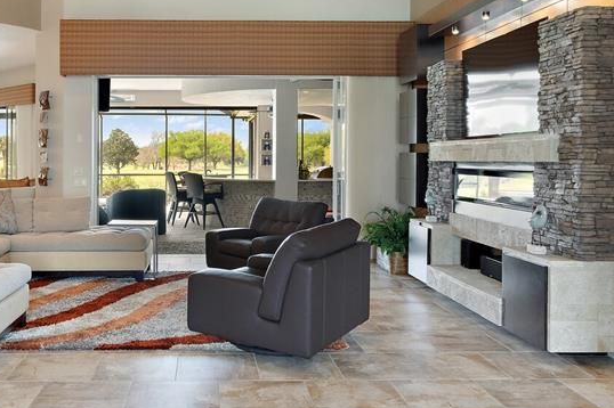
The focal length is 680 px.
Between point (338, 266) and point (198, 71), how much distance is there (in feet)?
13.9

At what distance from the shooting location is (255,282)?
13.6 ft

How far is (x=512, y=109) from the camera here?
17.1 feet

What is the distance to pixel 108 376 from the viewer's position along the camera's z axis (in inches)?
149

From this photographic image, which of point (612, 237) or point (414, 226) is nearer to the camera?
point (612, 237)

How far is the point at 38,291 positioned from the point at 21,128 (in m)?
8.05

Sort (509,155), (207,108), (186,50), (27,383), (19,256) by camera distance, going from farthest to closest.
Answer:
(207,108) → (186,50) → (19,256) → (509,155) → (27,383)

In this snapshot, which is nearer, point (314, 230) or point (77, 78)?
point (314, 230)

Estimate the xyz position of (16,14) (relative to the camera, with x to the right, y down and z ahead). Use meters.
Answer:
(-3.45, -2.26, 7.61)

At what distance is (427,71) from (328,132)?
34.0 ft

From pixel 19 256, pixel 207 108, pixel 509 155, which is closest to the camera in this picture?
pixel 509 155

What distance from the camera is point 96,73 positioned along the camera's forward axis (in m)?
7.71

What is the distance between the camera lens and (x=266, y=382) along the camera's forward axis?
3790mm

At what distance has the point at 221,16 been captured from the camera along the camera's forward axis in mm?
7801

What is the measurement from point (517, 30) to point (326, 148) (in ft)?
41.4

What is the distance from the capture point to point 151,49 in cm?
767

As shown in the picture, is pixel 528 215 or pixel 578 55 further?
pixel 528 215

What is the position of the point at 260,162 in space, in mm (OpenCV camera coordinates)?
(-1101, -977, 15749)

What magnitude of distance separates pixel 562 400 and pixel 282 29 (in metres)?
5.40

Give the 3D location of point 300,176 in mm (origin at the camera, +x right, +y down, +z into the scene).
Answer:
(-162, -597, 14342)

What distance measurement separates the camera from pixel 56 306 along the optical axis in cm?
533

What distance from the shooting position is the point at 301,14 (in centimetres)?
797

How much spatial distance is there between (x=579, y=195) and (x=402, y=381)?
5.03ft
